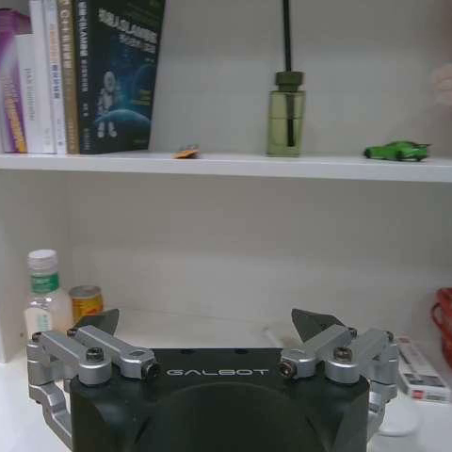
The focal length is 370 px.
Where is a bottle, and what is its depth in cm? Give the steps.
Pixel: (286, 101)
Edges: (270, 113), (304, 114)
Size in pixels = √((304 - 270)² + (114 - 113)²) = 34 px
Real size ≈ 4.6 cm
Depth = focal length × real size / size in pixels = 370 × 4.6 / 34 = 50.1 cm
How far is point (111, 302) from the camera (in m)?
0.825
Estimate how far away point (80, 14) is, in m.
0.500
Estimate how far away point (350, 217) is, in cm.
67.2
